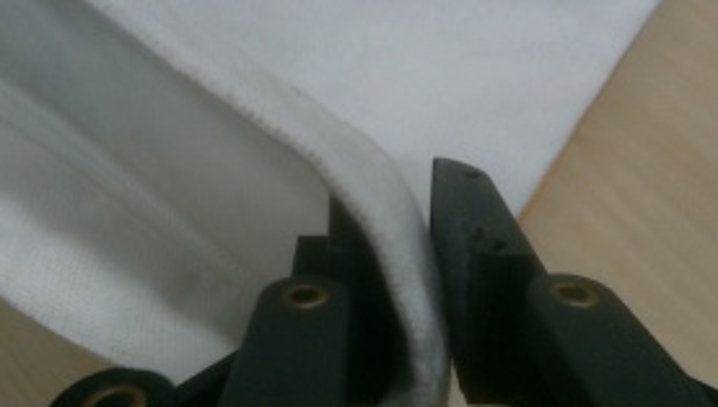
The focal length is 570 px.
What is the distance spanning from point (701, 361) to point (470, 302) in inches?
6.10

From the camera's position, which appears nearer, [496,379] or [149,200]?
[496,379]

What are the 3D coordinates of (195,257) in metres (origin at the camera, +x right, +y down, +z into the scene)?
(-0.035, 0.011, 0.121)

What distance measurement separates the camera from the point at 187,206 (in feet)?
0.408

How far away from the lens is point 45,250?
0.348 ft

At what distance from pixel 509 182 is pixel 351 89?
0.056 meters

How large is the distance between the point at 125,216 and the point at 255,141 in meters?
0.032

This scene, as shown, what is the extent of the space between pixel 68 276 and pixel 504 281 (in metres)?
0.079

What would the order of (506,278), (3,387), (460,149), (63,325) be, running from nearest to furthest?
(506,278)
(63,325)
(3,387)
(460,149)

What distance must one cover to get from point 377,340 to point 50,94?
95mm

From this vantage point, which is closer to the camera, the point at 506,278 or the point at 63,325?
the point at 506,278

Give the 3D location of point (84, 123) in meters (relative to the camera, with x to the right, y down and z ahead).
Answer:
(-0.062, -0.018, 0.125)

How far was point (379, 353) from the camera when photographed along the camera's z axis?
0.082m

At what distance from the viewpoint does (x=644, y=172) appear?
0.723 feet

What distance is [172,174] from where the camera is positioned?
0.411ft

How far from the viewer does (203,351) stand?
0.354ft

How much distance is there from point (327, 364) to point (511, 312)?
0.028 m

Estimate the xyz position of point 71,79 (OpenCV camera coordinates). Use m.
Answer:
(-0.066, -0.029, 0.126)

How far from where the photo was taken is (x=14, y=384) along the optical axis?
0.122 m

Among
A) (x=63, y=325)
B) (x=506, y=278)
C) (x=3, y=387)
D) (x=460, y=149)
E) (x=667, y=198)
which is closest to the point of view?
(x=506, y=278)

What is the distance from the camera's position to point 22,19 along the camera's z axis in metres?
0.127

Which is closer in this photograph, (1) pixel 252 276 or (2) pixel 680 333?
(1) pixel 252 276

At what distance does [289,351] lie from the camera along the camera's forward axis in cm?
6.1
